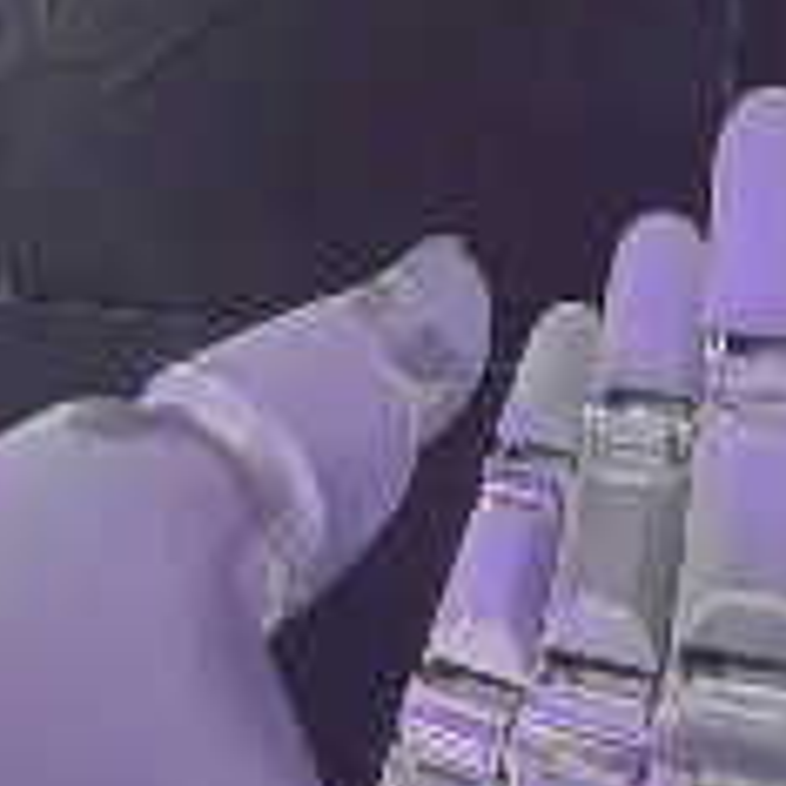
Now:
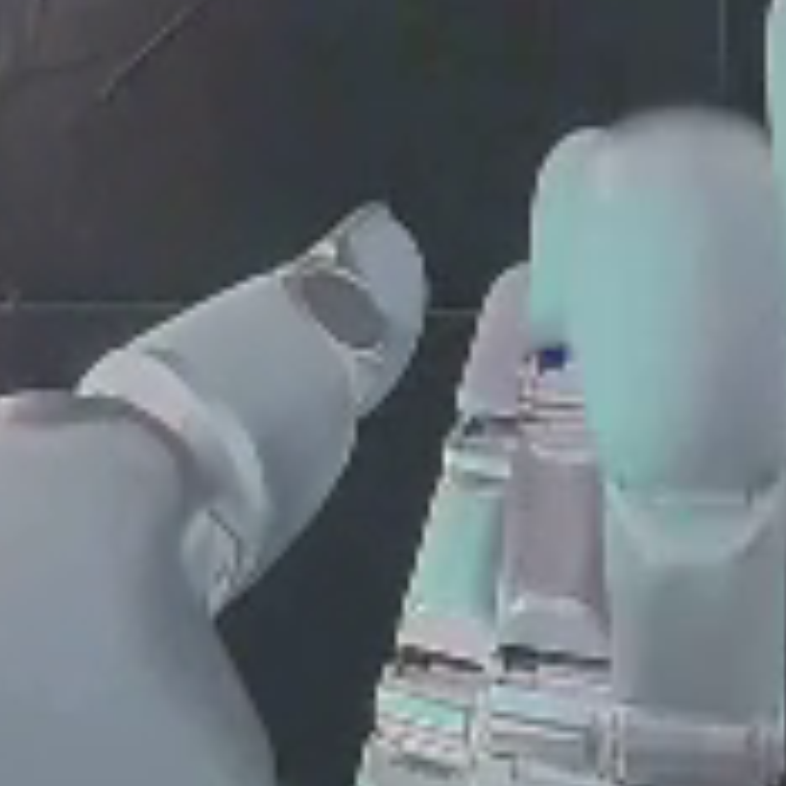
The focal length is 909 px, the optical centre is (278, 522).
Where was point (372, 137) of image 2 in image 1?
[379, 171]
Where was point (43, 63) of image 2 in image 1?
[50, 59]
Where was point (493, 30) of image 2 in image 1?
[500, 78]
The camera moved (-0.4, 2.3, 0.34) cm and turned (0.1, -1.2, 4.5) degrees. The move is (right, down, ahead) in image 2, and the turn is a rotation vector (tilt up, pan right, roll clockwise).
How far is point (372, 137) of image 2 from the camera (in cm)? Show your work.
In image 1: (379, 171)
Lens distortion: too large to triangulate
Depth by eye: about 82.9 cm
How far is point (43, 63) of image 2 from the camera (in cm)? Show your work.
In image 1: (50, 59)
Lens distortion: too large to triangulate
Depth by eye: about 105.0 cm
